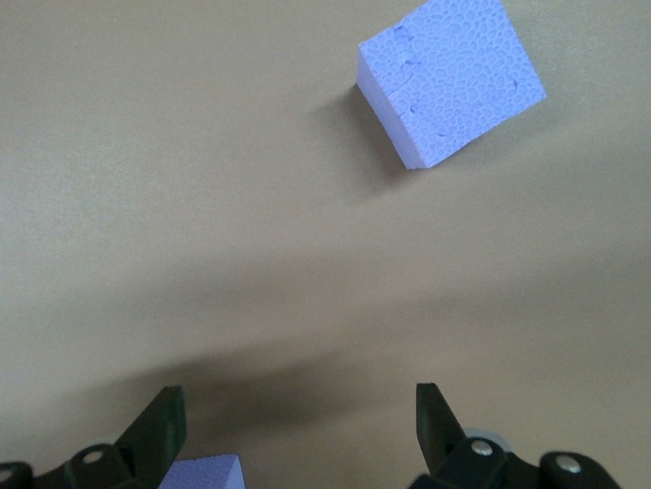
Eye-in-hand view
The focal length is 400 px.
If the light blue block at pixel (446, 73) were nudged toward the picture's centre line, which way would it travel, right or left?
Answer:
left
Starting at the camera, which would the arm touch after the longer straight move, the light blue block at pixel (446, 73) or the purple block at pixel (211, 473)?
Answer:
the purple block
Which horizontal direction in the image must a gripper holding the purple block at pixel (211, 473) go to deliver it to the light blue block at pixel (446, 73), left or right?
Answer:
right
